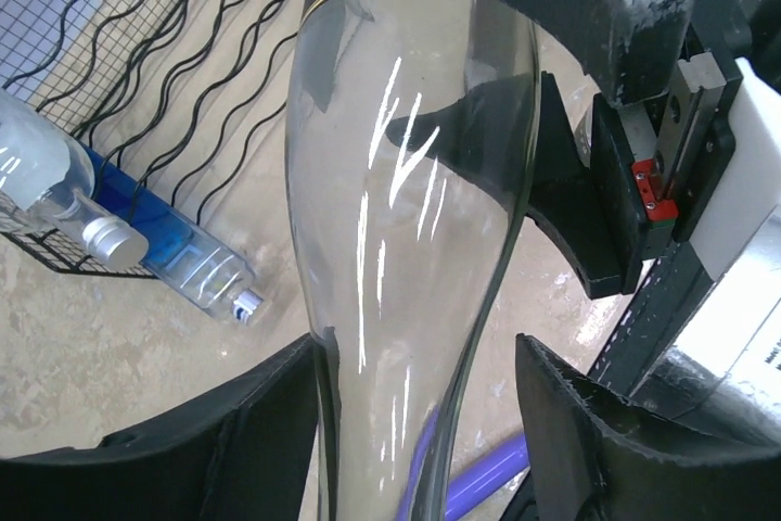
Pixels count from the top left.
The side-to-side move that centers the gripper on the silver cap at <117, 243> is 23.4 cm left.
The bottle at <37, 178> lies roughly 38.7 cm from the fingertips.
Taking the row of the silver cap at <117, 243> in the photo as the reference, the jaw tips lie below it.
